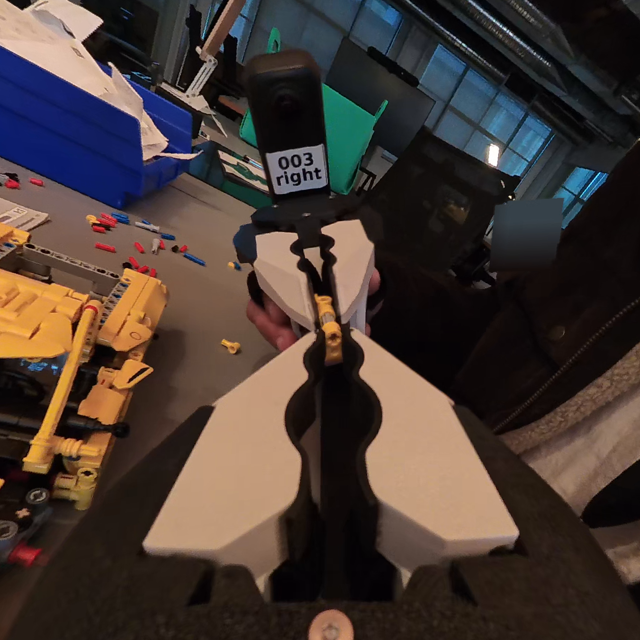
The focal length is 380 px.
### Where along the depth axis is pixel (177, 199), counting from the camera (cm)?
59.1 centimeters

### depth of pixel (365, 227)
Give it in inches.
9.1 inches

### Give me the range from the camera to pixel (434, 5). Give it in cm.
537.6 centimeters

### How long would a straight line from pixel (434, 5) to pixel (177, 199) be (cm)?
631.8 centimeters

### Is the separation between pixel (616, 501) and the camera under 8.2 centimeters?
no

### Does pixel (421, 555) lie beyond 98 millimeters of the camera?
no

